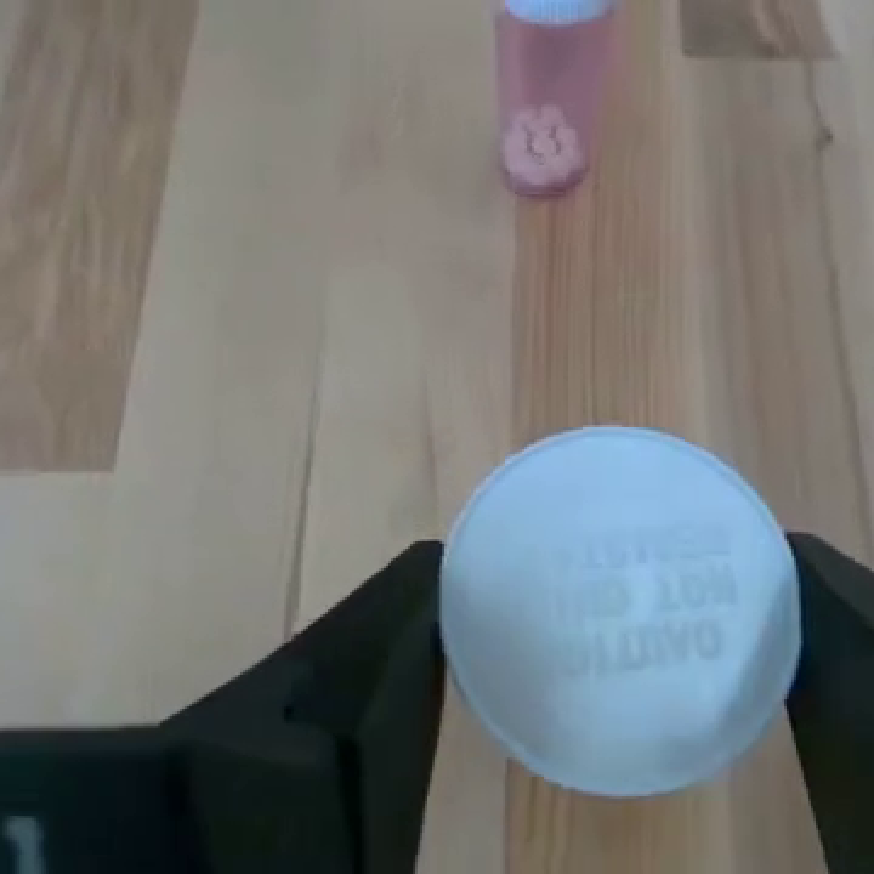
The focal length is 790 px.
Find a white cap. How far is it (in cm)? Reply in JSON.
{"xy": [460, 617], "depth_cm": 9.7}
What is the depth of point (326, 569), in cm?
16.7
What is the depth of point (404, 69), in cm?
20.7
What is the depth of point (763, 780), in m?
0.15
